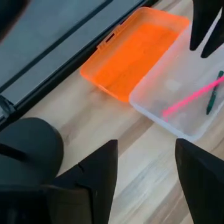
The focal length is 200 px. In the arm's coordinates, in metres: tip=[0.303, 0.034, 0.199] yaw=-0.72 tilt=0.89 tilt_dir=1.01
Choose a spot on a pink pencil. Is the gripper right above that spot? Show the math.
Pink pencil: pixel (203, 90)
Going straight down, the gripper lands at: (166, 199)
Error right in the picture ≈ 0.079 m
Error up in the picture ≈ 0.172 m
Picture right, in the arm's axes = (cos(yaw), sin(yaw)) = (cos(-0.72), sin(-0.72)) = (0.752, -0.659)
Picture up, in the arm's axes = (-sin(yaw), cos(yaw)) = (0.659, 0.752)
Move = error right × picture right + error up × picture up = 0.079 × (0.752, -0.659) + 0.172 × (0.659, 0.752) = (0.173, 0.077) m
Goal = tip + move = (0.303, 0.034) + (0.173, 0.077) = (0.476, 0.111) m
Length of the move = √(0.173² + 0.077²) = 0.189 m
Lined up (within 0.02 m)? 0.189 ≥ 0.02, so no
